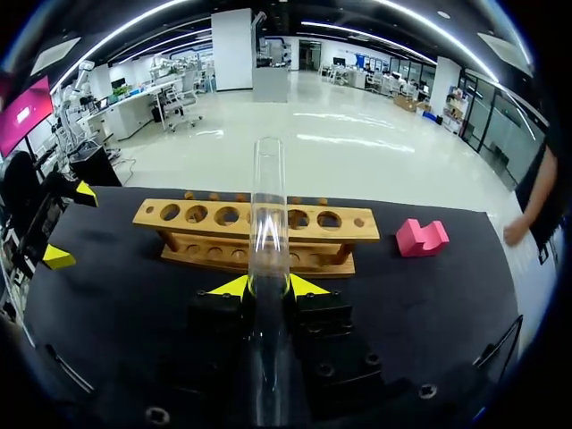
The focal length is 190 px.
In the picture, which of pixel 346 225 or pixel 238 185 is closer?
pixel 346 225

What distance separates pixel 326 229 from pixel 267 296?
90 millimetres

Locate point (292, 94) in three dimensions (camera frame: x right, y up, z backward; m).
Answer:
(0.394, 2.495, -3.591)

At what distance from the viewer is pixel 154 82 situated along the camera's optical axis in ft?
9.06

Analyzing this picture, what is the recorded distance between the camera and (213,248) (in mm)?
217

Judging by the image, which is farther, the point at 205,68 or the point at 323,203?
the point at 205,68

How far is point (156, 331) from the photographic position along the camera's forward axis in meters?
0.15

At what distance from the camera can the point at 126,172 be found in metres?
1.72

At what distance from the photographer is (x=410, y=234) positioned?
0.678ft

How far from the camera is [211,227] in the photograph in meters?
0.15

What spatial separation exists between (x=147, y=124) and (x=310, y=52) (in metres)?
5.28

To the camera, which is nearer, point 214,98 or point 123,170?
point 123,170

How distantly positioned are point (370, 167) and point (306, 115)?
148.7 cm

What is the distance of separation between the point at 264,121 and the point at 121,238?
2644 mm

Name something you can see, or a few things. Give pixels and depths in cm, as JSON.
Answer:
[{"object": "test tube", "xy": [268, 206], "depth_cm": 10.3}, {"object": "wooden rack", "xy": [331, 237], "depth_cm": 14.7}, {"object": "pink block", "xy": [421, 239], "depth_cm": 19.4}]

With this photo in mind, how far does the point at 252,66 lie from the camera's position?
345.9 centimetres

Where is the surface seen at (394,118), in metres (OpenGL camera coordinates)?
(2.596, 1.946, -3.150)

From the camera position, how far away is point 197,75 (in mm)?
3671
